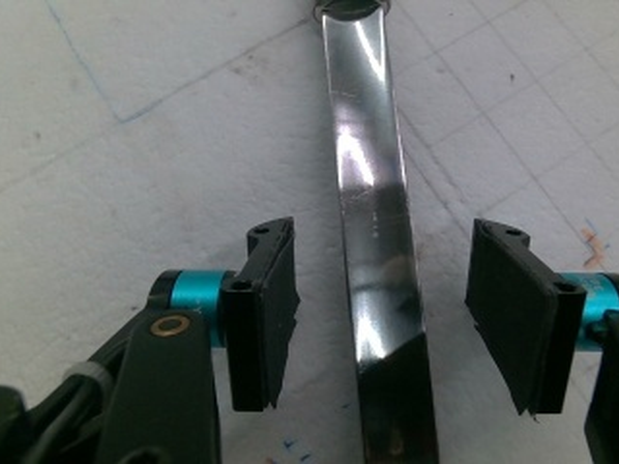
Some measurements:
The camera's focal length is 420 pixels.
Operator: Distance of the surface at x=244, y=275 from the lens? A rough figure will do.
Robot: That's 0.07 m.
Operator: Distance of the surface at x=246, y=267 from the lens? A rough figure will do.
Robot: That's 0.08 m.
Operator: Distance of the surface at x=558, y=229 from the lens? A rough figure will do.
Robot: That's 0.11 m.
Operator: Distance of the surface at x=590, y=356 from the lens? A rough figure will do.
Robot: That's 0.09 m.
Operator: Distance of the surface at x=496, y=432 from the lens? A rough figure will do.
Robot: That's 0.10 m.
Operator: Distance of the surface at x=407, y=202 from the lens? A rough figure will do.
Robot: That's 0.09 m.
